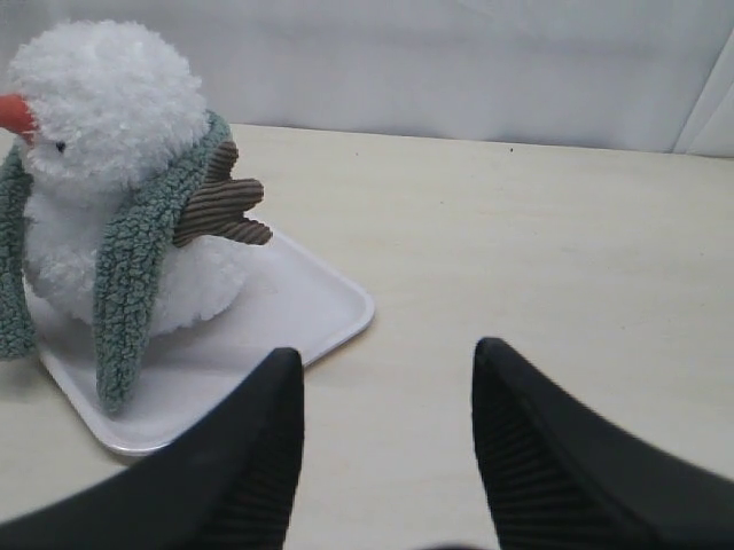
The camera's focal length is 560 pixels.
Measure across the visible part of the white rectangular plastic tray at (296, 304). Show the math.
Physical size ~ 20.6 cm
Edge pixels: (55, 381), (373, 303)
Apparent size = sqrt((373 - 55)**2 + (381 - 303)**2) = 327 px
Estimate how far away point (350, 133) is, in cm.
70.3
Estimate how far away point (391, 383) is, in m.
0.361
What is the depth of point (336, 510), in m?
0.288
